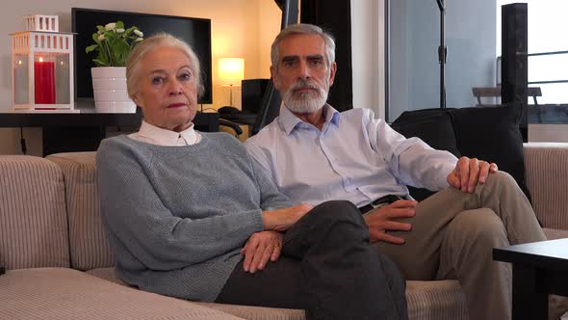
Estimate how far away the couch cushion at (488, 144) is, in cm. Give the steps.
Edge pixels: (518, 106), (529, 199)
Actual size ≈ 34.0 cm
Size in pixels = √((529 - 518)² + (199 - 106)²) = 94 px
Focal length ≈ 830 px
Distance from the camera = focal length × actual size / size in pixels = 830 × 34.0 / 94 = 300.2 cm
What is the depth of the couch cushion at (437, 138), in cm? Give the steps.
Edge pixels: (404, 111), (428, 196)
Actual size ≈ 31.2 cm
Size in pixels = √((428 - 404)² + (196 - 111)²) = 88 px
Distance from the camera = focal length × actual size / size in pixels = 830 × 31.2 / 88 = 294.3 cm
